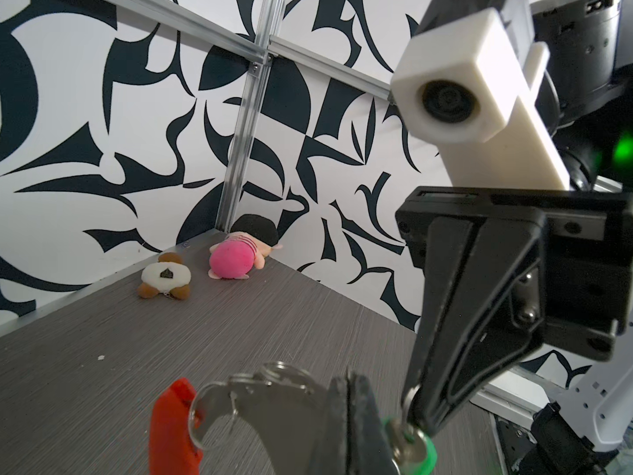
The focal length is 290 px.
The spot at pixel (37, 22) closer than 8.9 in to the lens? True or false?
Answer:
false
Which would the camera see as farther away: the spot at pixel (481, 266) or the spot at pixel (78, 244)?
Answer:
spot at pixel (78, 244)
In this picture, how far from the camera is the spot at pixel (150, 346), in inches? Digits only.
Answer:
18.5
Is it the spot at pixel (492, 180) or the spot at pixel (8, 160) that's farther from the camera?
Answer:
spot at pixel (8, 160)
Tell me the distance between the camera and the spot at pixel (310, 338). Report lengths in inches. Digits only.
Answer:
22.8
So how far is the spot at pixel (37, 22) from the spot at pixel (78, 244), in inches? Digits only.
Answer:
11.4
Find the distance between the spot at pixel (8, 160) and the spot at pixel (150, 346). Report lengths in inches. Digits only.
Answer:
10.9
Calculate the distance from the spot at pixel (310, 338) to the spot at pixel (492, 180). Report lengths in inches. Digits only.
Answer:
19.8
